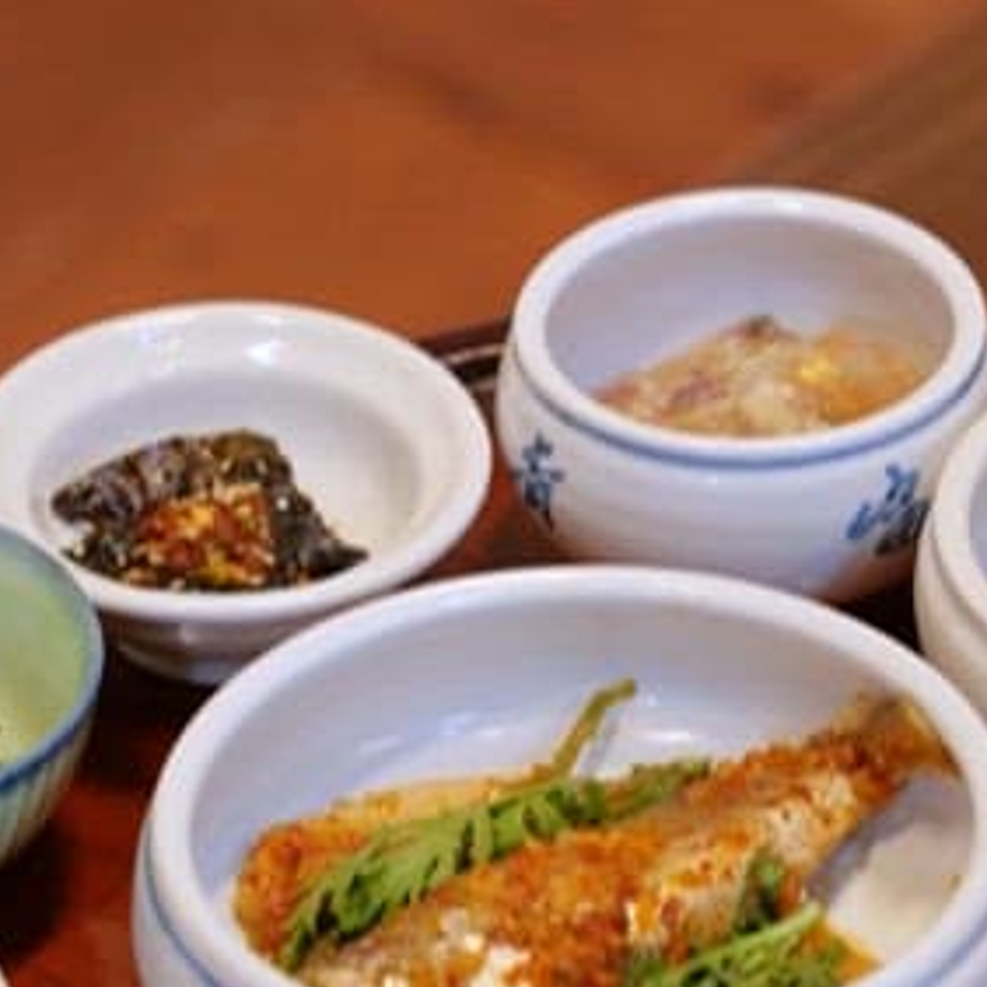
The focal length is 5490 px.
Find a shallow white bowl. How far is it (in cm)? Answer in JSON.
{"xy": [264, 386], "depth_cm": 110.8}
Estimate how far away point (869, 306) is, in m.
1.094
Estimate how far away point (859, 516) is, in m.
1.027
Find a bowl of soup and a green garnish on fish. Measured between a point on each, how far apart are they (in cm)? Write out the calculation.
Bowl of soup: pixel (743, 386), depth ≈ 106.4 cm
Green garnish on fish: pixel (474, 834), depth ≈ 95.1 cm
Difference in the image plane ≈ 9.8 cm
Depth difference = 106.4 - 95.1 = 11.3 cm
Straight-line distance = √(difference in the image plane² + depth difference²) = √(9.8² + 11.3²) = 15.0 cm
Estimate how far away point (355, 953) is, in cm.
92.6
